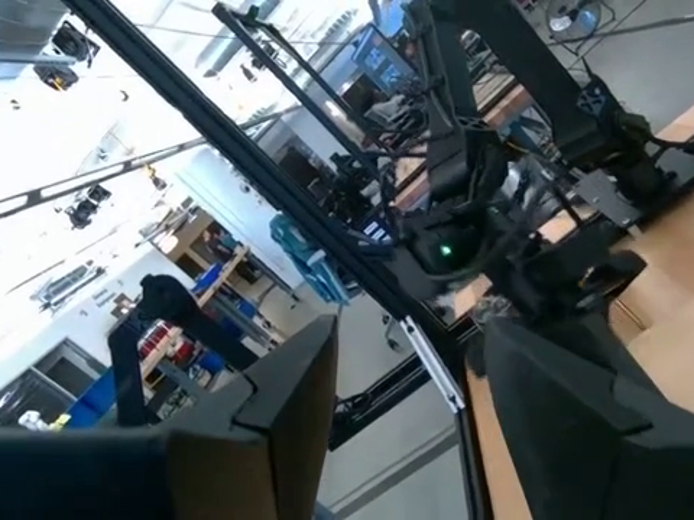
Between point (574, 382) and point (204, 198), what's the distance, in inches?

202.7

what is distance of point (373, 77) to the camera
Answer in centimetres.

337.6

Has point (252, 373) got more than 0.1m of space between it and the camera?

no

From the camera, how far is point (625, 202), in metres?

0.621

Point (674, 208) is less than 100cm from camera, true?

yes

